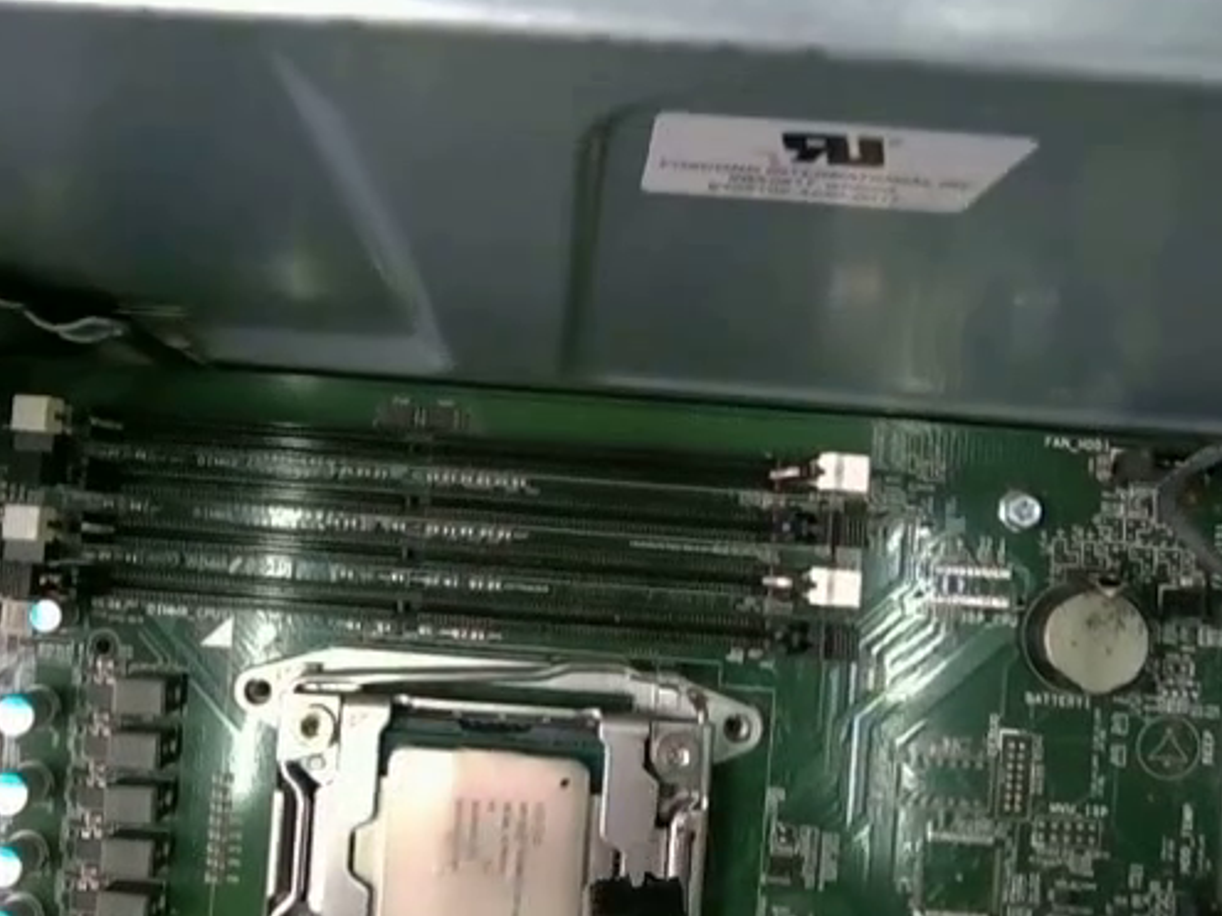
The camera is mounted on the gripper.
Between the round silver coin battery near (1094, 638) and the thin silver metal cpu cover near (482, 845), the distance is 122 mm.
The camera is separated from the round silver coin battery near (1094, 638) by 183 mm.
